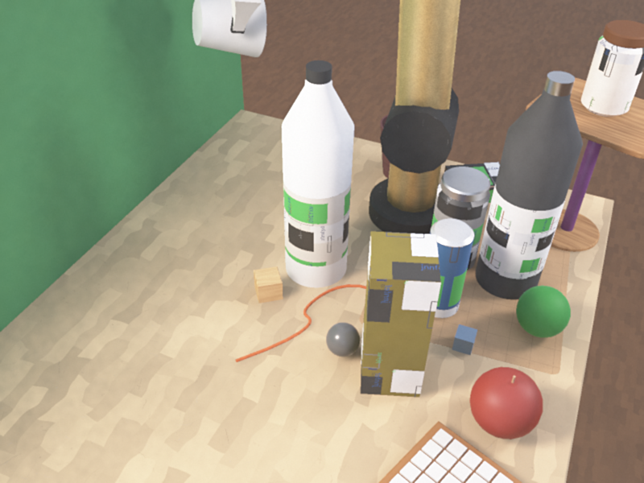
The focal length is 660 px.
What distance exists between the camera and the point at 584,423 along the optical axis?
1.546m

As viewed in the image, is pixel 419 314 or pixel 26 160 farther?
pixel 26 160

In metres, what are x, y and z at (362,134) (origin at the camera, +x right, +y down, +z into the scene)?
(0.155, -0.409, 2.510)

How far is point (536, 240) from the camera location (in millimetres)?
840

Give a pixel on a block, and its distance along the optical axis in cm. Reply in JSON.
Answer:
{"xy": [268, 284], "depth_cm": 87.8}

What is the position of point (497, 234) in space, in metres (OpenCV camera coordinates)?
(0.228, -0.009, 0.860)

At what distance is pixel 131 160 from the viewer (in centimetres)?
101.1

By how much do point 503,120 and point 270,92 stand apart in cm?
95.2

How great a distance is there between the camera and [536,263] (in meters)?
0.871

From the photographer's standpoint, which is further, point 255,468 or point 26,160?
point 26,160

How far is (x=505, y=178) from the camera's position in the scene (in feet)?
2.658

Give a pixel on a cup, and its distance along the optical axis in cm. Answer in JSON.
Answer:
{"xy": [219, 26], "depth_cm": 88.3}

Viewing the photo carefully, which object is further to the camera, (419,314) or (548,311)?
(548,311)

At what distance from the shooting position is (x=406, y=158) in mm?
921

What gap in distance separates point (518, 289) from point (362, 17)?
2754 mm

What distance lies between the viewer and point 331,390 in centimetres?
78.9

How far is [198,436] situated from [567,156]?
1.729 feet

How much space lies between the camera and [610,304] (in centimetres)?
184.4

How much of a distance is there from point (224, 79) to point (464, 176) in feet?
1.747
